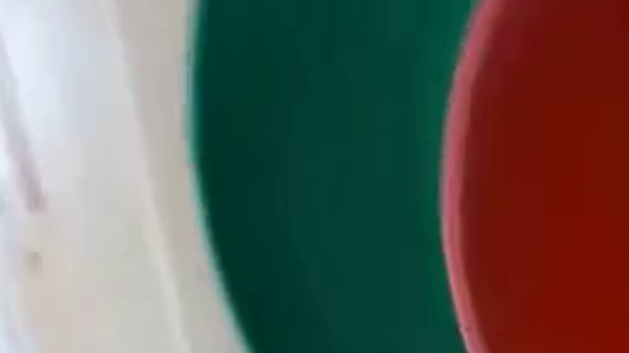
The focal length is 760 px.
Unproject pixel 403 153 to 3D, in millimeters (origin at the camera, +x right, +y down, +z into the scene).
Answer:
(23, -6, 197)

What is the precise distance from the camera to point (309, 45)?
0.640 ft

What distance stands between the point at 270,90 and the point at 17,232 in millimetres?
131

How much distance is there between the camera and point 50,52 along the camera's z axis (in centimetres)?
26.5

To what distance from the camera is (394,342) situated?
0.189 meters

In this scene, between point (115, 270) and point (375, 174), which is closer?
point (375, 174)

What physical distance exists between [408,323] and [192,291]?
83 mm

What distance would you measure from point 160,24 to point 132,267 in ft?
0.250

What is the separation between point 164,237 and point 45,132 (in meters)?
0.054

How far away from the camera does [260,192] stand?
0.189 meters

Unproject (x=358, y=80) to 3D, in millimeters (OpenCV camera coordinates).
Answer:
(12, -24, 197)

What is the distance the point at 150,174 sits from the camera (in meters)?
0.251

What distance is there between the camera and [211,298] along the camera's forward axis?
24.4 cm

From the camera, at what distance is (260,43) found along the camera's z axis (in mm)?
191

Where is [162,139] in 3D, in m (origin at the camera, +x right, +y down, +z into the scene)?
(-0.044, -0.011, 0.247)

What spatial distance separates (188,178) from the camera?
9.61 inches

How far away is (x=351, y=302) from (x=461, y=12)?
0.078 m

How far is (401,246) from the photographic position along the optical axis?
19.4cm
